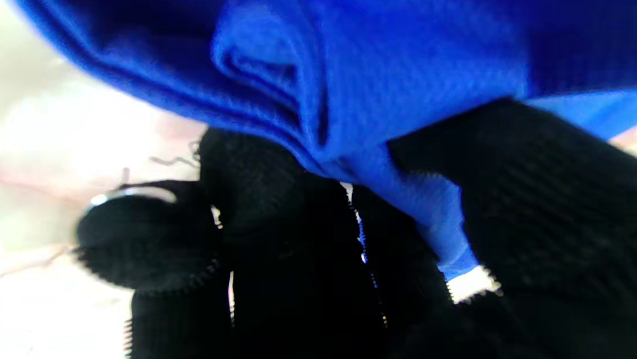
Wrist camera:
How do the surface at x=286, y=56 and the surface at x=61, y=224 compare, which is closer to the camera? the surface at x=286, y=56
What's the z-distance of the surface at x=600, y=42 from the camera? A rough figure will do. around 0.08 m
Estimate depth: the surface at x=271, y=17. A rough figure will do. around 0.06 m
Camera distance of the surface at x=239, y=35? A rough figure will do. around 0.06 m
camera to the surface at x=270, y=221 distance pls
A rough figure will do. around 0.09 m
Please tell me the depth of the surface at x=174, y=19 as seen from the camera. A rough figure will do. around 0.07 m
